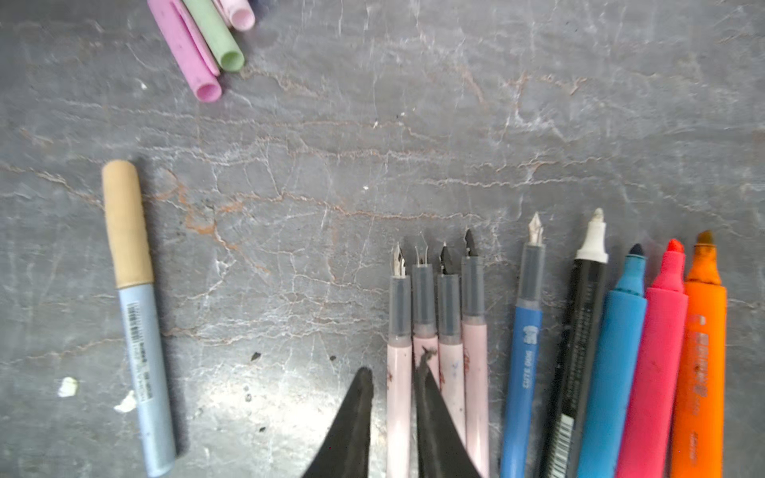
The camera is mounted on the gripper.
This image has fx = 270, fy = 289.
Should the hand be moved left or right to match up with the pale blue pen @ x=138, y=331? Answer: left
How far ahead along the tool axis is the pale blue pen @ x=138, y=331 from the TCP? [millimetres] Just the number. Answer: 28
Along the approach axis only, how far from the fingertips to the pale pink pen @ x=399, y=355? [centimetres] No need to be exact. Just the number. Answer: 3
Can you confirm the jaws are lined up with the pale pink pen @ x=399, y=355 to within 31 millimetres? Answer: Yes.
